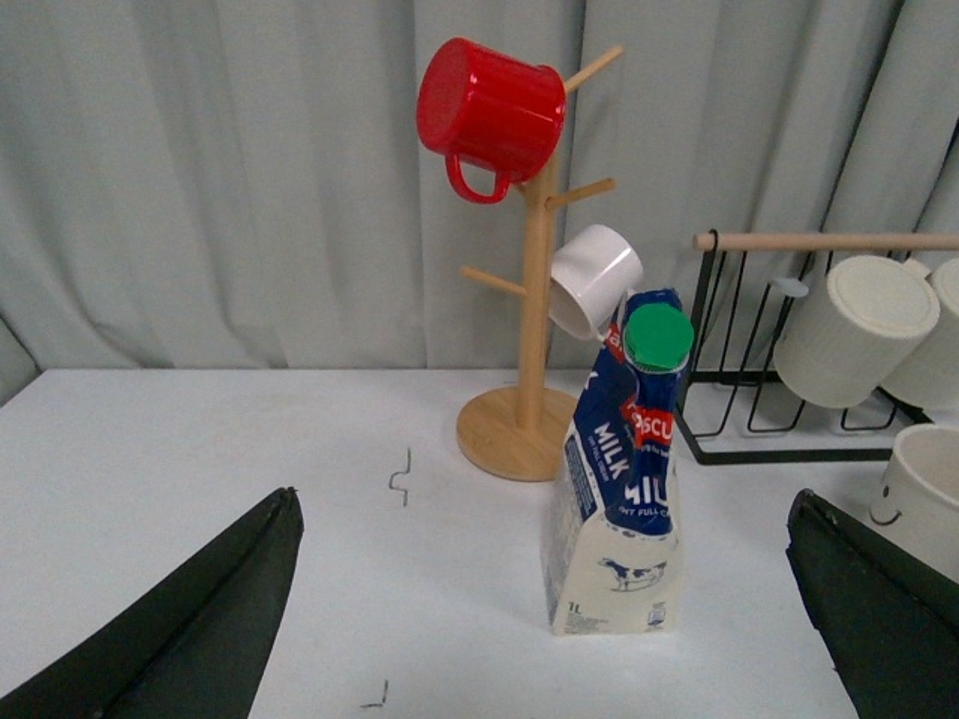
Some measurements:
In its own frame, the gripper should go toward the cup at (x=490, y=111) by 0.1 inches to the left and 1.0 inches up.
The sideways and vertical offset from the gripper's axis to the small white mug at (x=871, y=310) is 10.3 inches to the right and 3.9 inches down.
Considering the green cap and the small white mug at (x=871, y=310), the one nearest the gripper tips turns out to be the green cap.
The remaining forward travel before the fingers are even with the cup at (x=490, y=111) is 11.6 inches.
